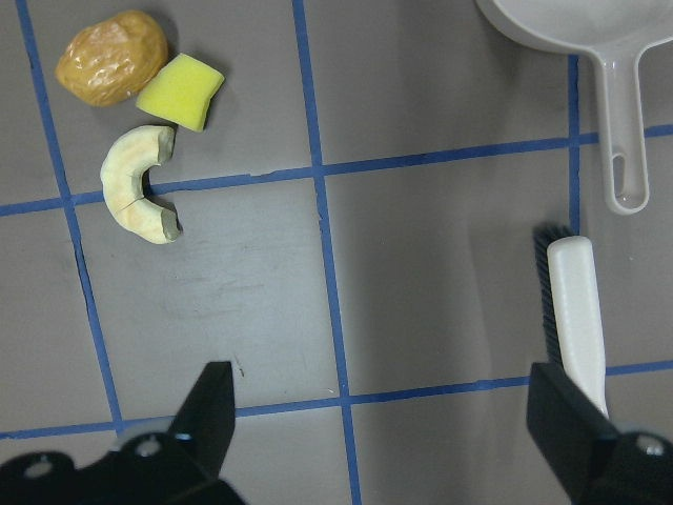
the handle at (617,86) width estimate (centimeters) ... 3.1
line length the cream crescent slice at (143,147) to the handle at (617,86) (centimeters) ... 39.1
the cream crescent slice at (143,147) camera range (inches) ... 16.8
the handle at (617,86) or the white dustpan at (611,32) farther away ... white dustpan
